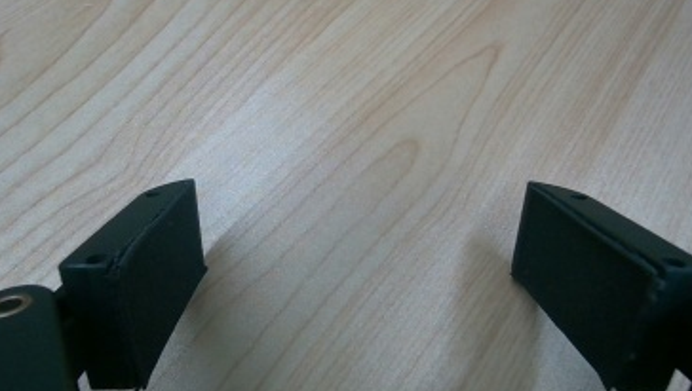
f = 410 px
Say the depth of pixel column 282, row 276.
Approx. 10.1 centimetres.

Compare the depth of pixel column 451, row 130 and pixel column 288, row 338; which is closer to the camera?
Pixel column 288, row 338.

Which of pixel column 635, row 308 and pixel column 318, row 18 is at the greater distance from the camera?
Pixel column 318, row 18.

